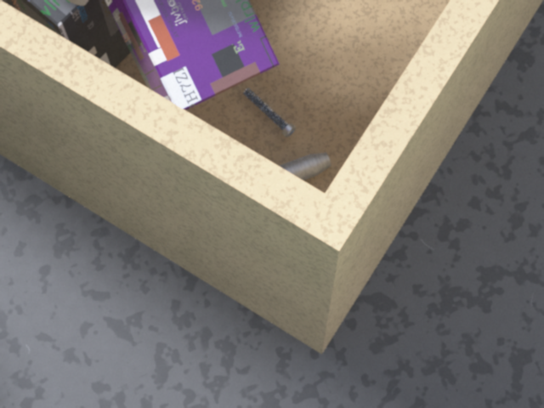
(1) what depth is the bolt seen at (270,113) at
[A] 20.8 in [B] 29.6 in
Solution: A
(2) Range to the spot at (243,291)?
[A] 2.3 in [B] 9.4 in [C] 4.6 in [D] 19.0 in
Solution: D
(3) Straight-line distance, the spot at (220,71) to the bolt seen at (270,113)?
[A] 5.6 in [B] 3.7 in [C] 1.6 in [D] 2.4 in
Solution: B
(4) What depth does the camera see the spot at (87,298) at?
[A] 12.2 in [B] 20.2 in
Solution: B
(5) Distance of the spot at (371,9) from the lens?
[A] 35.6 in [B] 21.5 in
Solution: B
